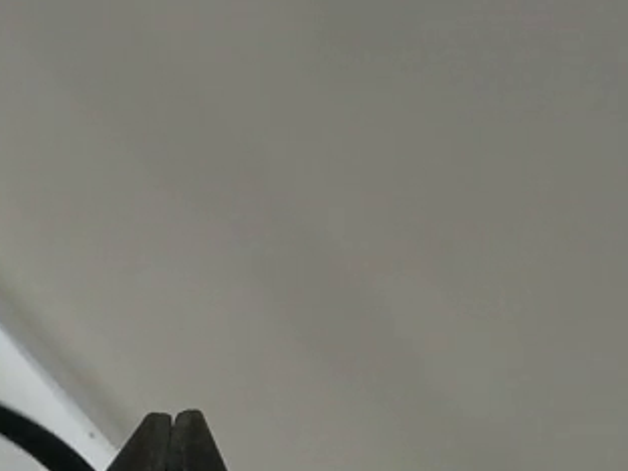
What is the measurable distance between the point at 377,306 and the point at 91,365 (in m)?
0.275

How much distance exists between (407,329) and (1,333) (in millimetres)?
352

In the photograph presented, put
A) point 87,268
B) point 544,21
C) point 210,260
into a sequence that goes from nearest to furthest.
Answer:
point 544,21 < point 210,260 < point 87,268

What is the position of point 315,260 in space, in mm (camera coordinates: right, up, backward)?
(0, -18, -547)

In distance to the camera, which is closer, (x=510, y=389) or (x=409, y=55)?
(x=409, y=55)

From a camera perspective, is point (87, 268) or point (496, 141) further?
point (87, 268)

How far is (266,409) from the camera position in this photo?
24.27 inches

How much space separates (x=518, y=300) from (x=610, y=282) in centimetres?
5.3

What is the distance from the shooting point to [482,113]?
471mm

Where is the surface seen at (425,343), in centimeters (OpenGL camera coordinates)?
(7.3, -7.3, -54.2)

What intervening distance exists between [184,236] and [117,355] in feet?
0.473

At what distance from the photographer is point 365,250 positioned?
1.738 feet

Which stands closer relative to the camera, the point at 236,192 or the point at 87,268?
the point at 236,192

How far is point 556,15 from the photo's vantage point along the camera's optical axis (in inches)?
17.33

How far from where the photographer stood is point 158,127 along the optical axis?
1.801ft

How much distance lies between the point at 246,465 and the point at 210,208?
23.1 centimetres

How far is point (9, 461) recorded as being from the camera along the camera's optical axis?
0.596 metres

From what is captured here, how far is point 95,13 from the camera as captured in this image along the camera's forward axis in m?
0.530

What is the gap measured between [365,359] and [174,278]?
155 mm

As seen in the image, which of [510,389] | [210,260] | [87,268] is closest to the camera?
[510,389]

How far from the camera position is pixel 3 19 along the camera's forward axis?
1.831 ft

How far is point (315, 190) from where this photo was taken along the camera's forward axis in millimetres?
526

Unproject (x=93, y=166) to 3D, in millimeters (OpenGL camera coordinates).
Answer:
(-163, 52, -581)
